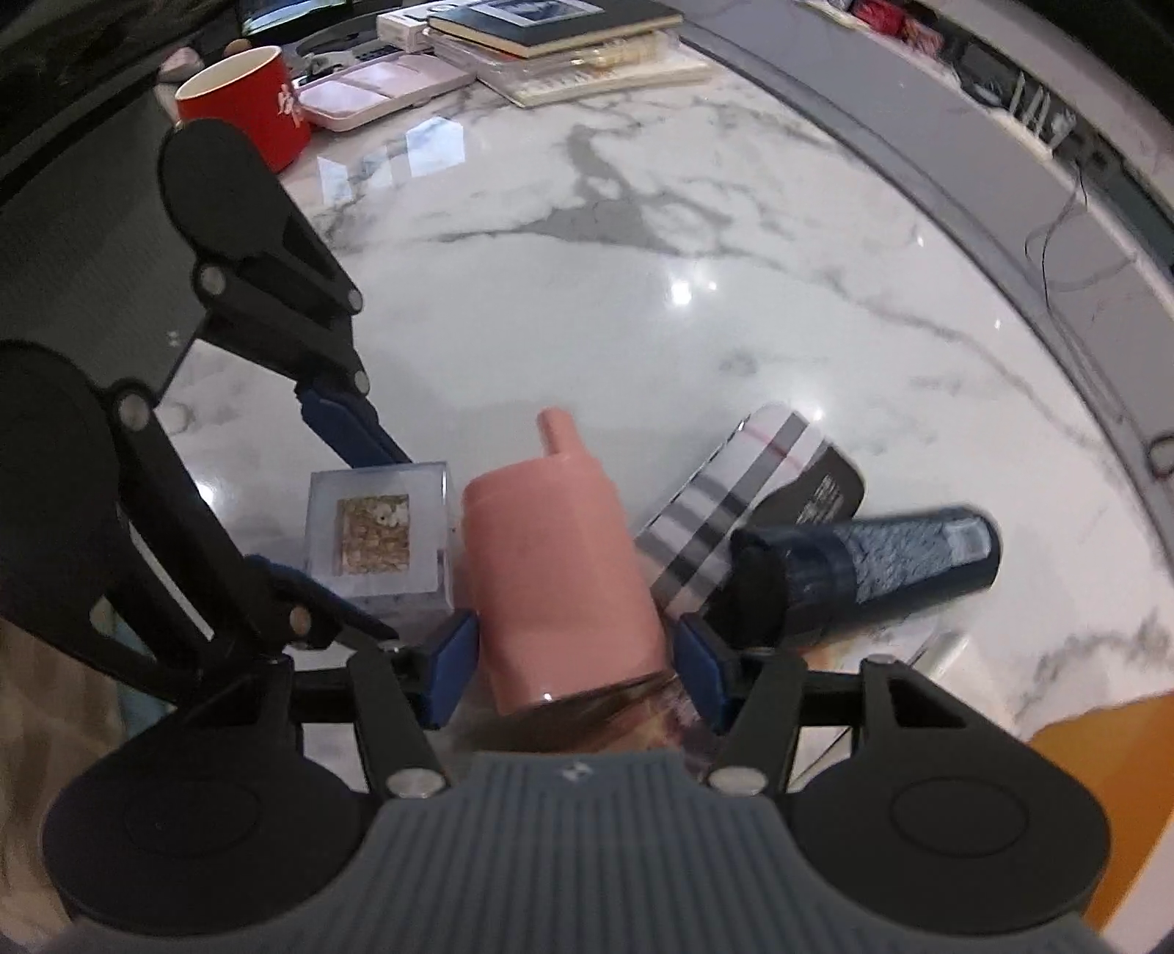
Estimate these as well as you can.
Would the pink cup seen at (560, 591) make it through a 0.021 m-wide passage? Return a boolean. false
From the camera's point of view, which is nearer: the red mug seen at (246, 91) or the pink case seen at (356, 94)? red mug
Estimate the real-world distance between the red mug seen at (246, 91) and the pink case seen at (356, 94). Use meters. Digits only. 0.129
